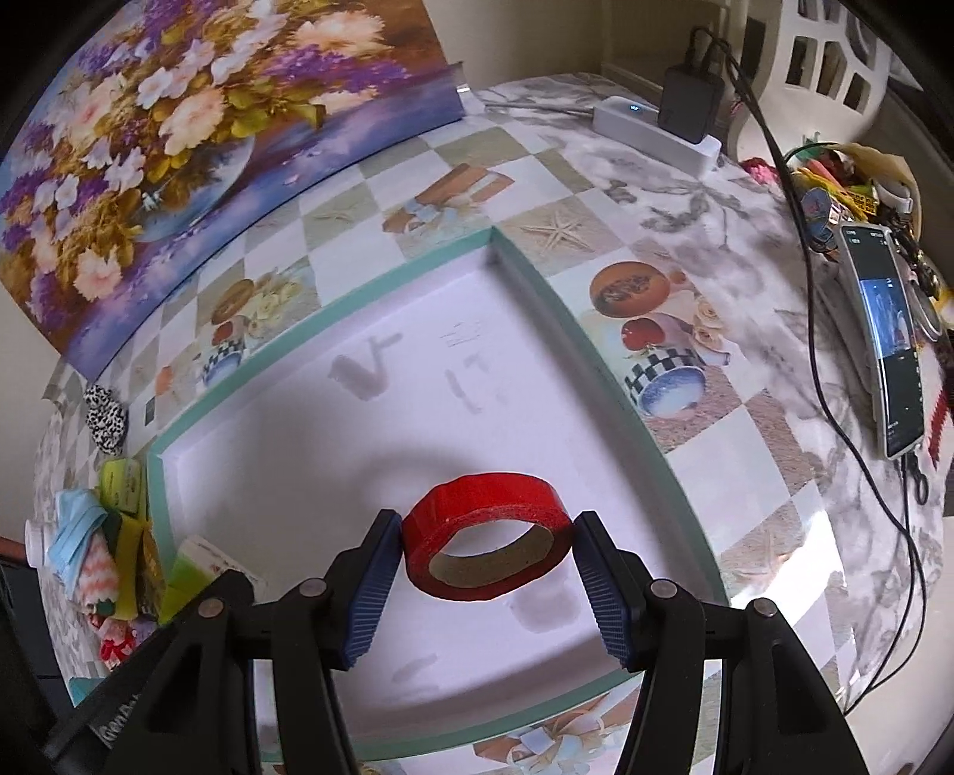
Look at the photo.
Q: Grasp planning: width of the red tape roll? I need it in m.
A: approximately 0.052 m
Q: The power strip and the red tape roll: which of them is farther from the lens?
A: the power strip
Q: Using depth, how far is the red tape roll at (478, 499) from the white tray at (455, 367)? I need it in m.
A: approximately 0.107 m
